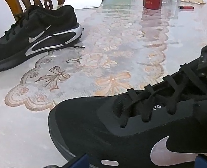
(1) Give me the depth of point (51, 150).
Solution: About 252 mm.
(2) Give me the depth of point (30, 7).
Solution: About 449 mm.
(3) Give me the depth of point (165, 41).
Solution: About 501 mm.
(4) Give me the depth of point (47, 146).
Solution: About 259 mm.
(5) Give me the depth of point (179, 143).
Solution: About 159 mm.
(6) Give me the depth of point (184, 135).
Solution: About 155 mm.
